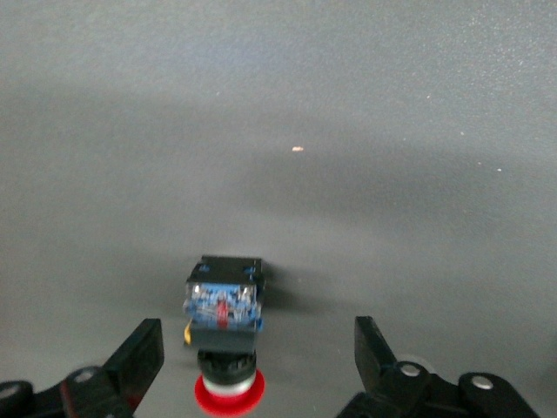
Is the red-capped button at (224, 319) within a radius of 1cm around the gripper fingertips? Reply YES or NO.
NO
